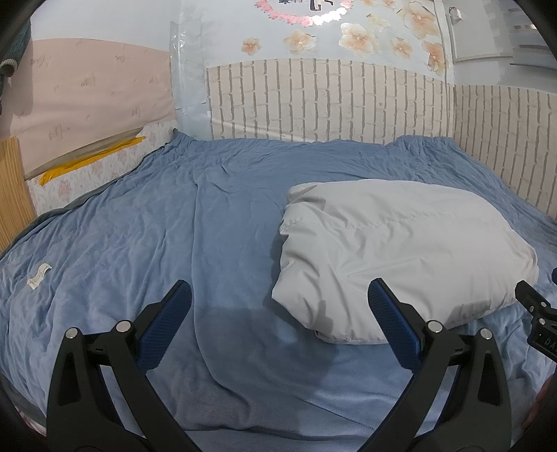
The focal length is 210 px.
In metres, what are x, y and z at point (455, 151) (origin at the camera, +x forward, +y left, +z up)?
(0.602, -0.684, 0.301)

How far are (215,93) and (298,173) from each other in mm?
485

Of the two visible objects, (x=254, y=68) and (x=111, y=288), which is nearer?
(x=111, y=288)

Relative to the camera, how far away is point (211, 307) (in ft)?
0.67

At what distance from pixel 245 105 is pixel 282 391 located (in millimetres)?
779

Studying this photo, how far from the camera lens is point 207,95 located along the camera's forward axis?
0.63m

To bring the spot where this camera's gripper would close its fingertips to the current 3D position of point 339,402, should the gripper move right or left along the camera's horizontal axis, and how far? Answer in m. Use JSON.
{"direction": "right", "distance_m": 0.047}

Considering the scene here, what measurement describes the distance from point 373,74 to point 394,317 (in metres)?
0.84

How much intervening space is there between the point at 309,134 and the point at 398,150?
1.059 feet

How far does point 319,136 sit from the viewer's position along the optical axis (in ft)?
2.38

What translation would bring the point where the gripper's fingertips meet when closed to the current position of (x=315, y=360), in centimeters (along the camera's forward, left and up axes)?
(2.9, -3.0, -7.8)

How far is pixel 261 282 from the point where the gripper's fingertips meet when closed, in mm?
106

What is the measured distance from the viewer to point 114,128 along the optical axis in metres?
0.44

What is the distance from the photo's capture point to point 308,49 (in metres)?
0.55

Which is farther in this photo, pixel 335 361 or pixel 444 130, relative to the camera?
pixel 444 130

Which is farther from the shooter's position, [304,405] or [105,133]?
[105,133]

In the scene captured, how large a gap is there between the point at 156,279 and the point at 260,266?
0.443 feet

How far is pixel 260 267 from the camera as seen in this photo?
0.816ft

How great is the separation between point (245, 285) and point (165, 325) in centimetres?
15.3

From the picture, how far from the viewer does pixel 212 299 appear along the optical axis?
213 mm

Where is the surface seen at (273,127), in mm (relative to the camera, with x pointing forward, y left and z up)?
(710, 25, 358)

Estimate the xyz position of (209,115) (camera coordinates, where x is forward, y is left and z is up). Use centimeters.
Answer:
(67.4, 25.4, 40.5)

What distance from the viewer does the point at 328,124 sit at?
0.70 metres

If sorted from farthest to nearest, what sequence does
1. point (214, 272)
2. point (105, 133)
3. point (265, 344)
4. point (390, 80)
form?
point (390, 80), point (105, 133), point (214, 272), point (265, 344)

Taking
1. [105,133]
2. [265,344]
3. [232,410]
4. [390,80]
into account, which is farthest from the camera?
[390,80]

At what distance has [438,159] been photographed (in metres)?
0.57

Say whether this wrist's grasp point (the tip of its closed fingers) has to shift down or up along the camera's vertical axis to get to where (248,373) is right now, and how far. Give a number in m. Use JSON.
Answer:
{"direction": "down", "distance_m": 0.087}
